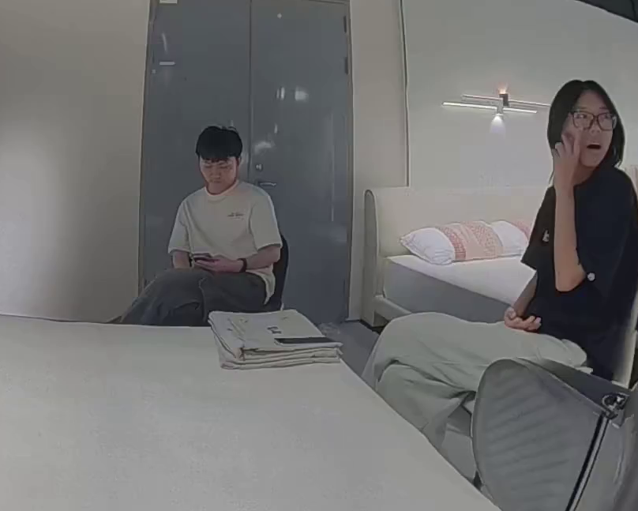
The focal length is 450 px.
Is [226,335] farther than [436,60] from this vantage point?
No

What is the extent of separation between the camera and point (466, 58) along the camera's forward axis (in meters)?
3.256

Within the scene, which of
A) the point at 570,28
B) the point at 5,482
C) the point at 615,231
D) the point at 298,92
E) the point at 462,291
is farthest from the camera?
the point at 570,28

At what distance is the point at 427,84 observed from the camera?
10.431ft

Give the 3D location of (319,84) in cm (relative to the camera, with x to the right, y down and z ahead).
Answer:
(2.4, -116.5, 294.6)

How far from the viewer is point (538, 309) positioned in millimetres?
1162

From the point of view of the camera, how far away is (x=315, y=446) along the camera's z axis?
74.5cm

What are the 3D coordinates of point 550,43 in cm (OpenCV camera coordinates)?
(223.1, -178.1, 352.0)

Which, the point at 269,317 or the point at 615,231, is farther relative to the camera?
the point at 269,317

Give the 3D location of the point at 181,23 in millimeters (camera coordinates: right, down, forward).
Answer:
(-893, -1527, 2588)

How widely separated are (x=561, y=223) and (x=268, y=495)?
0.953 meters

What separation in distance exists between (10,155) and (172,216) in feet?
3.800

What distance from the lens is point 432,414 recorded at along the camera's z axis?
3.609 feet

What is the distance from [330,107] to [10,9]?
2.381 meters

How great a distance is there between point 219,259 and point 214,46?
5.487 feet

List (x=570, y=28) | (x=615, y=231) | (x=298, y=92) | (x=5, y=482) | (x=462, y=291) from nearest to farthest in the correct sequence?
(x=5, y=482)
(x=615, y=231)
(x=462, y=291)
(x=298, y=92)
(x=570, y=28)

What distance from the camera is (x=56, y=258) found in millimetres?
2549

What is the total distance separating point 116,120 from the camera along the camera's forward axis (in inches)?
100.39

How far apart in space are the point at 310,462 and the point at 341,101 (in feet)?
8.889

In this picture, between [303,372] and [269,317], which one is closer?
[303,372]

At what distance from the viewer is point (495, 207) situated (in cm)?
319.7

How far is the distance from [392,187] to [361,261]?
56.8cm

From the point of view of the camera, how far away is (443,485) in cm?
63.3
